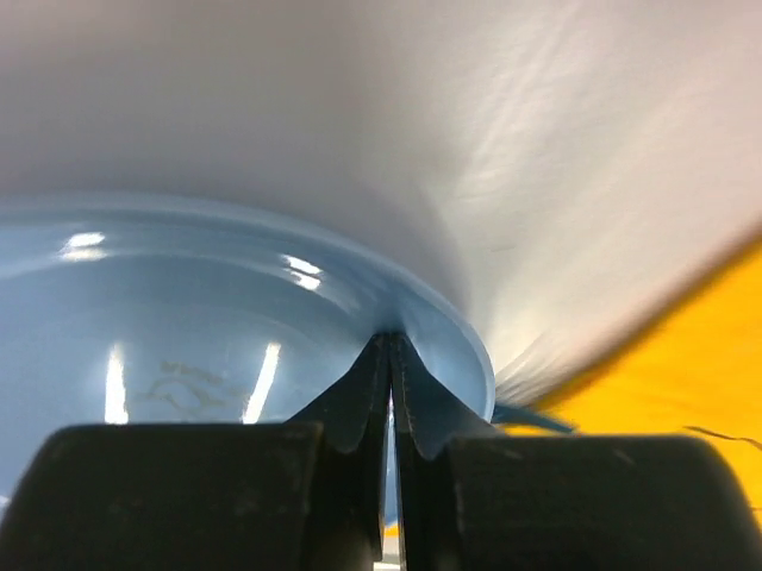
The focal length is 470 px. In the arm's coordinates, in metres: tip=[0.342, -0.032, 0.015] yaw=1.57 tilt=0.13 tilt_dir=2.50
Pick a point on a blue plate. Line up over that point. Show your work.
Blue plate: pixel (151, 308)
Where the gripper would land: (390, 346)
Gap right in the picture ≈ -0.065 m
Gap up in the picture ≈ 0.028 m
Picture right, in the arm's axes = (cos(yaw), sin(yaw)) = (cos(1.57), sin(1.57)) = (0.001, 1.000)
Picture up, in the arm's axes = (-sin(yaw), cos(yaw)) = (-1.000, 0.001)
Move = gap right × picture right + gap up × picture up = -0.065 × (0.001, 1.000) + 0.028 × (-1.000, 0.001) = (-0.028, -0.065) m
Target = tip + move = (0.342, -0.032) + (-0.028, -0.065) = (0.314, -0.097) m
Length of the move = √((-0.028)² + (-0.065)²) = 0.071 m
Already lined up (within 0.02 m)? 0.071 ≥ 0.02, so no
